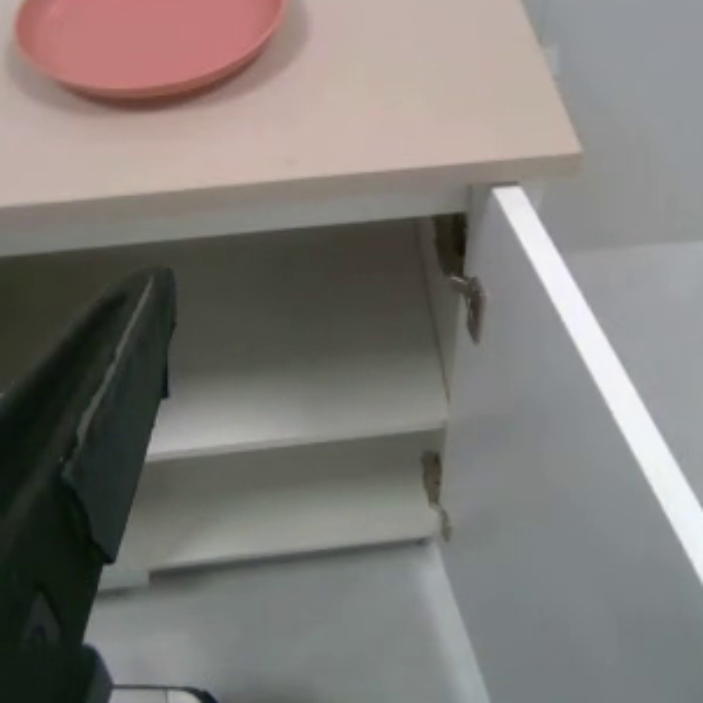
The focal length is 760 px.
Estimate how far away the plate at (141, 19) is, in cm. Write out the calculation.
True size ≈ 16.1 cm
Endpoints: (17, 19), (280, 19)
Apparent size = 280 - 17 = 263 px
Depth = focal length * true size / apparent size = 760 * 16.1 / 263 = 46.5 cm
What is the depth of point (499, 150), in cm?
43.6
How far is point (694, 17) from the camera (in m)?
1.048
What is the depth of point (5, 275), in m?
0.820
